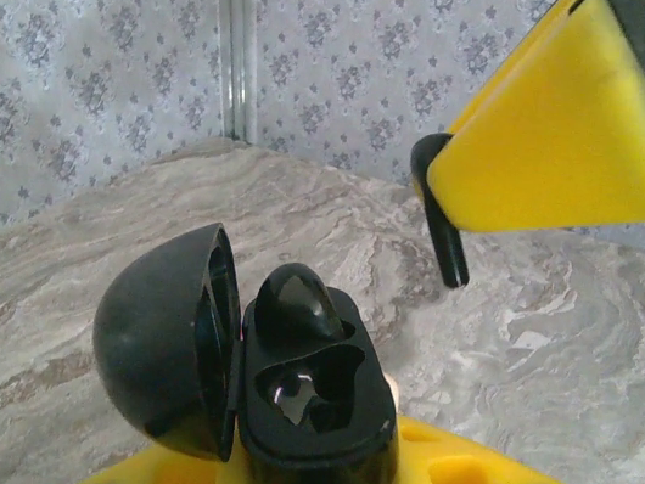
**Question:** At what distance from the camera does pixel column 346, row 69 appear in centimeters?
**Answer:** 69.9 cm

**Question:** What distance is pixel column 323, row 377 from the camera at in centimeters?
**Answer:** 7.1 cm

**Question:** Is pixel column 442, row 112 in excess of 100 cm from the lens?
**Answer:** no

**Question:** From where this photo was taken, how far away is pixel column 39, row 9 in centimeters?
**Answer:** 48.3 cm

